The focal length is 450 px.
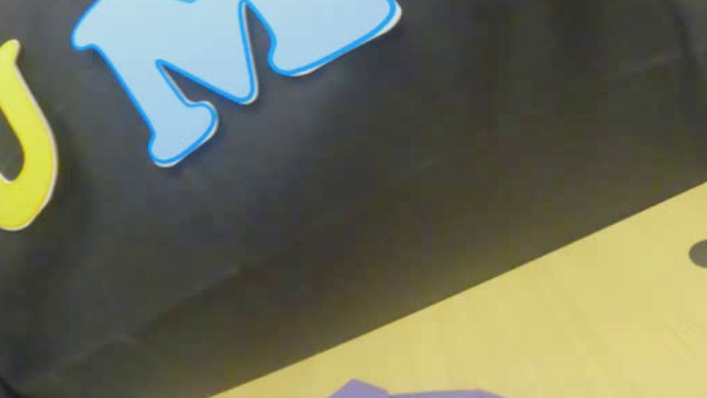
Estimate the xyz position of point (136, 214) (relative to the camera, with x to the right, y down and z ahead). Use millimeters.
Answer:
(-288, 9, 541)

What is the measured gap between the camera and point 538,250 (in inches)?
19.53

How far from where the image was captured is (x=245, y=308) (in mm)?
561

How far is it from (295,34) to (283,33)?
0.014 metres

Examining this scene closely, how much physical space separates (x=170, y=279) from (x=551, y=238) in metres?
0.500

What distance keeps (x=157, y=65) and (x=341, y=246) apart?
339 millimetres

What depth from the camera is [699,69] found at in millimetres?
394

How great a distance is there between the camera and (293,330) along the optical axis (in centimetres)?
56.5

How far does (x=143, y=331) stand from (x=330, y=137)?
442mm

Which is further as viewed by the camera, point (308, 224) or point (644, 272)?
point (308, 224)

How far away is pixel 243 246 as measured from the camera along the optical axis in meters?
0.530

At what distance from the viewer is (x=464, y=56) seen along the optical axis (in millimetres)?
433

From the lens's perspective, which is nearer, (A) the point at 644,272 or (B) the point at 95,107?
(A) the point at 644,272

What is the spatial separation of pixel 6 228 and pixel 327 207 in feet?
1.826

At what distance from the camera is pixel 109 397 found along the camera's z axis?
2.193 feet

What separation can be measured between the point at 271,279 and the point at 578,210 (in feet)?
1.283

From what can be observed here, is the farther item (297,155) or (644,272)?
(297,155)

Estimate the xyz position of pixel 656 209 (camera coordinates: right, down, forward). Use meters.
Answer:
(0.372, -0.012, 0.456)

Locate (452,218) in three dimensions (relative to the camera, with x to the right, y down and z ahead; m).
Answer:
(0.112, 0.023, 0.492)

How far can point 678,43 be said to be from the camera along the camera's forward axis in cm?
39.3

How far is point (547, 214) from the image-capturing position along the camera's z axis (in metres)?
0.482
